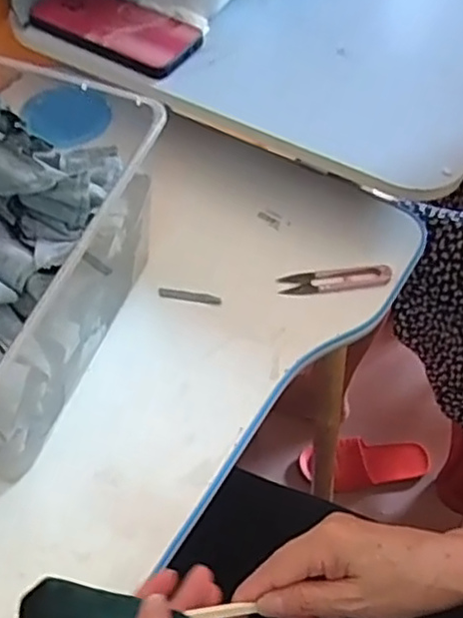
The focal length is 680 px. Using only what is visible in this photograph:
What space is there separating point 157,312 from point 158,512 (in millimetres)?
195

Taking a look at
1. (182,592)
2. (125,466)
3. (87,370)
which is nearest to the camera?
(182,592)

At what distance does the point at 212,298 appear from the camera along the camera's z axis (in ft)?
2.058

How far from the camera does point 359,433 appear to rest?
4.142ft

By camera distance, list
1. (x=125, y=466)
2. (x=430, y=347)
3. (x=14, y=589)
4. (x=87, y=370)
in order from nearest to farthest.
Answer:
(x=14, y=589), (x=125, y=466), (x=87, y=370), (x=430, y=347)

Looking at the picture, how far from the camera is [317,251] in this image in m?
0.669

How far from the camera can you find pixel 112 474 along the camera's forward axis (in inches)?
20.49

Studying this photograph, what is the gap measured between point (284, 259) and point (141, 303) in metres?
0.140

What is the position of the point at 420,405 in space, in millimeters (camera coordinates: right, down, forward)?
(351, 182, 1239)

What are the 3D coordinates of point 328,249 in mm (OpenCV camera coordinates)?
(94, -53, 673)

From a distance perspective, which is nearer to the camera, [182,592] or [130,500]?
[182,592]

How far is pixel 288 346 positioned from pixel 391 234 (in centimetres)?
16.9

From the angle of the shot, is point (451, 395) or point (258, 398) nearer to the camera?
point (258, 398)

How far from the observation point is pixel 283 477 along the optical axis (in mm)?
1207

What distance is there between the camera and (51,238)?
0.552 metres

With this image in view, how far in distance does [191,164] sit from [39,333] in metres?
0.270

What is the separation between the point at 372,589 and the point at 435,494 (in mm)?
898

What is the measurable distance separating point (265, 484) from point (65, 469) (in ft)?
0.801

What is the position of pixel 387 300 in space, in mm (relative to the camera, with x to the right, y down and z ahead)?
(143, -5, 629)

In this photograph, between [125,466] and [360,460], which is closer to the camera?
[125,466]

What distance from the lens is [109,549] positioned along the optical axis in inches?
18.82

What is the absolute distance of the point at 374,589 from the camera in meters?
0.357

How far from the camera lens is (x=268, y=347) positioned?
0.599 m
